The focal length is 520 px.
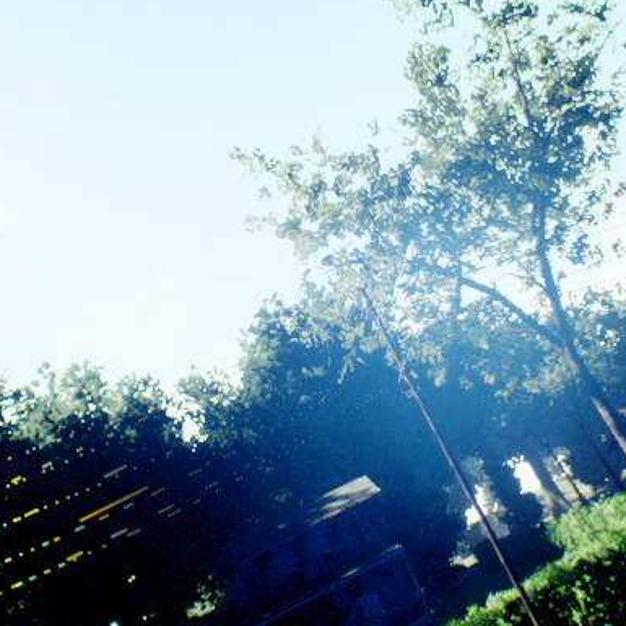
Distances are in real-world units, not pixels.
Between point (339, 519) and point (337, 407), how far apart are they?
72.2ft

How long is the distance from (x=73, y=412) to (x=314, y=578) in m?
29.1

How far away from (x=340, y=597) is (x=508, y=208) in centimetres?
2557

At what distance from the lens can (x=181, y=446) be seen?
48.6 m

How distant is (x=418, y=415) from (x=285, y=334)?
60.5 ft

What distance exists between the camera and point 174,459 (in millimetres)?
44894

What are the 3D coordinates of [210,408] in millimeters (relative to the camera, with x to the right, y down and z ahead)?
(-11240, 10539, 61514)

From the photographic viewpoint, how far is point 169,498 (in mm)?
48475

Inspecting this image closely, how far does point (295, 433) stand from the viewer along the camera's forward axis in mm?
57917

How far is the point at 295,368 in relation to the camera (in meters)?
59.3

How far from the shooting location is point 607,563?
641 inches

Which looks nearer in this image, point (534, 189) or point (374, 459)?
point (534, 189)

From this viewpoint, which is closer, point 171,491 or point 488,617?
point 488,617

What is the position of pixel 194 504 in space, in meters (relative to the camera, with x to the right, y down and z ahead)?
(-9.51, 15.59, 45.82)

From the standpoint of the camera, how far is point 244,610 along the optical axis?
111 ft

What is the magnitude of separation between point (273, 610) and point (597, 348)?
177 ft

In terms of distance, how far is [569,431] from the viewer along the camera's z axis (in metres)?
78.6

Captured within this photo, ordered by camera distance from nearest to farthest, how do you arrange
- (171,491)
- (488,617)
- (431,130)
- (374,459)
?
(488,617)
(431,130)
(171,491)
(374,459)

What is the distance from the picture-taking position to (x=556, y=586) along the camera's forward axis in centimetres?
1619

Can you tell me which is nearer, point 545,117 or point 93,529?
point 545,117

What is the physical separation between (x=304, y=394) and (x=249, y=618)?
92.1ft

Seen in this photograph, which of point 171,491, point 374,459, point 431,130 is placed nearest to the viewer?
point 431,130

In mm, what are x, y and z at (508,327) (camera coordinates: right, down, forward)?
(9372, 636, 24224)
